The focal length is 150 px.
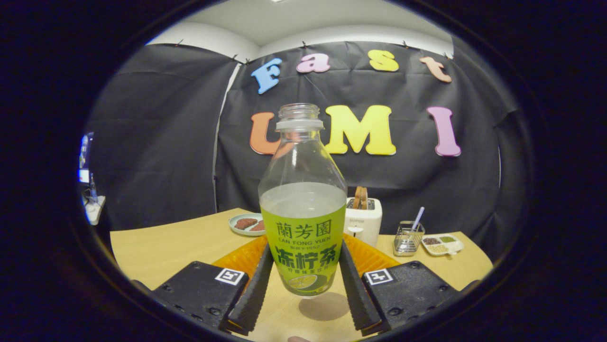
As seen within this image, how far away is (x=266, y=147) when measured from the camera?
76.3 centimetres

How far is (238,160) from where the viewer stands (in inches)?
31.72

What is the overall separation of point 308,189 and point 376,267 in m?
0.081

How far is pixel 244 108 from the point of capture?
83.1cm

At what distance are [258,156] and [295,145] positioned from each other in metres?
0.723

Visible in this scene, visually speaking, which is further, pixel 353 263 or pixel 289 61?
pixel 289 61

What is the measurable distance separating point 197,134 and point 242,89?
1.573ft

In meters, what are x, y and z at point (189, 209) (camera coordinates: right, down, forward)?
(-0.724, 0.247, 0.699)

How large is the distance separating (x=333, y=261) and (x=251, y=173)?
0.750 metres

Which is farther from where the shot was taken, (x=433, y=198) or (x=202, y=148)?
(x=202, y=148)

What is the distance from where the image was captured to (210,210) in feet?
2.707

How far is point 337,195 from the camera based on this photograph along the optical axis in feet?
0.328

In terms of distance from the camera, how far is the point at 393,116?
0.560m

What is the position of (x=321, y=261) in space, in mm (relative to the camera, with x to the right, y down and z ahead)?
(11, 79, 101)

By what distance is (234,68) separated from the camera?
34.96 inches

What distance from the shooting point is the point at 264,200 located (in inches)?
3.98

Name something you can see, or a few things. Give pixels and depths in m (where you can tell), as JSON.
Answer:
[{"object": "divided white dish", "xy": [444, 244]}, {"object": "bottle", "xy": [303, 209], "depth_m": 0.093}]

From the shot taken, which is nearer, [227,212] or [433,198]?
[433,198]
